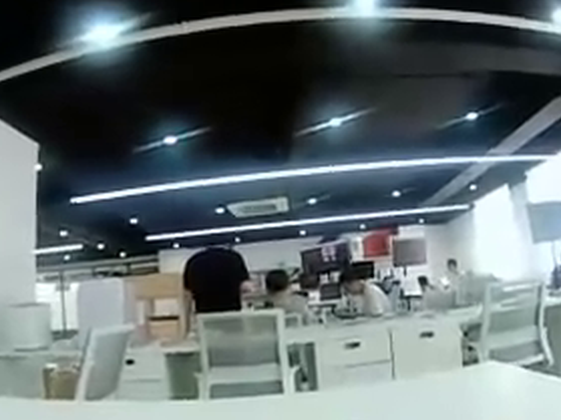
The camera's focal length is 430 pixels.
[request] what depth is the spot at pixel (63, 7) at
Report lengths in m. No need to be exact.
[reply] Approximately 2.38 m.
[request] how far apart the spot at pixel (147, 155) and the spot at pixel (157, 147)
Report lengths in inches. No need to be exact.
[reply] Approximately 8 in.
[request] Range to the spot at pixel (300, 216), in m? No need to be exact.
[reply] Approximately 5.50 m.
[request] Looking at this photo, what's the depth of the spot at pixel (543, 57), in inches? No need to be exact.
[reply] Approximately 131 in.
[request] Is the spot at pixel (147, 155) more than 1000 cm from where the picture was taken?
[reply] Nope.
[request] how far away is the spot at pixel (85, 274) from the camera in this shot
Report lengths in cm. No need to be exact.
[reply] Approximately 531 cm.
